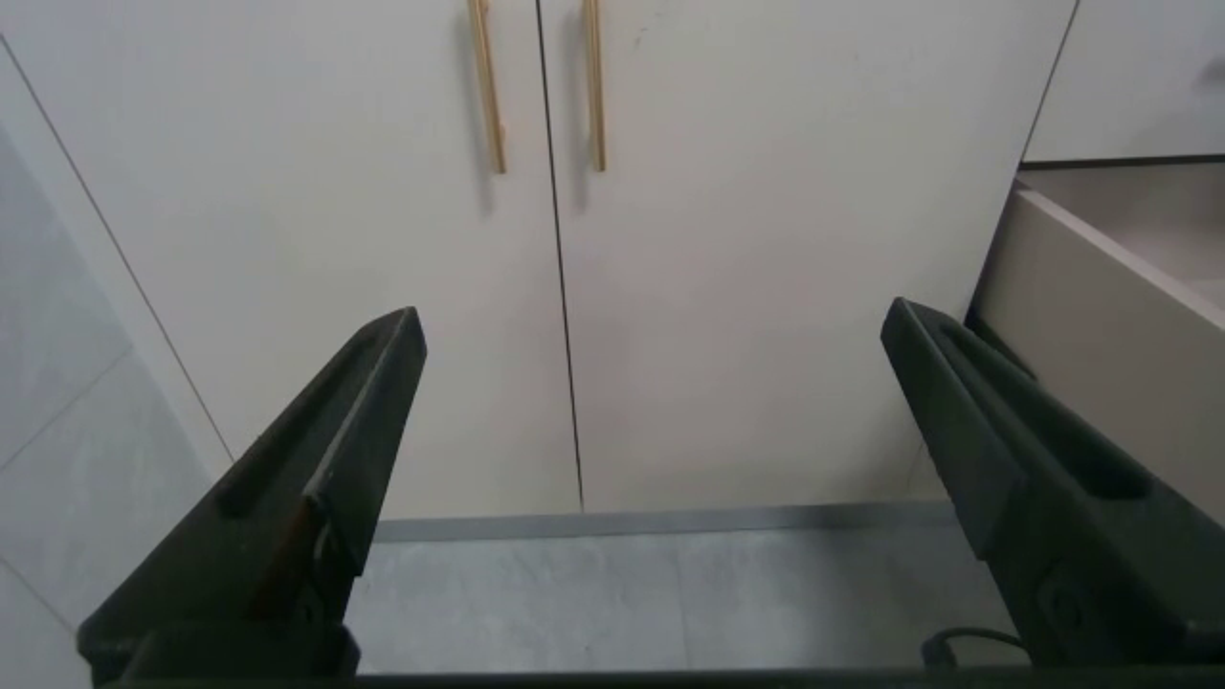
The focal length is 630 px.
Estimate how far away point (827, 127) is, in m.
0.511
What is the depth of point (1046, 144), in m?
0.521
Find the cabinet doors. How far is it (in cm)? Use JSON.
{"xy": [768, 249], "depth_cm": 57.6}
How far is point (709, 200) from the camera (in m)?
0.546
